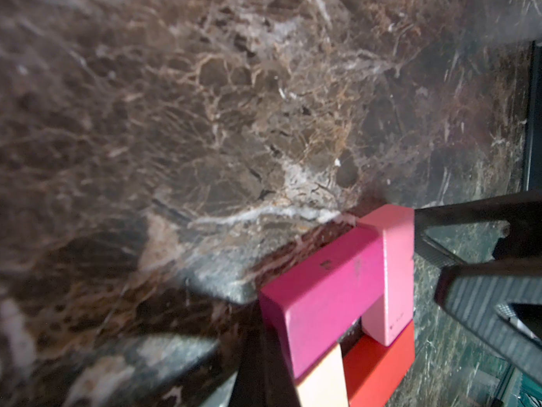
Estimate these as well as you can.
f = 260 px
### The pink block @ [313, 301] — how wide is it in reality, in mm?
31 mm

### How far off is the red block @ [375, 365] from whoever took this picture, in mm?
128 mm

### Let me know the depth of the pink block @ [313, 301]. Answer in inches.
3.7 in

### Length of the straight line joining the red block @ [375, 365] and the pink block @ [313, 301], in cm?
6.6 cm

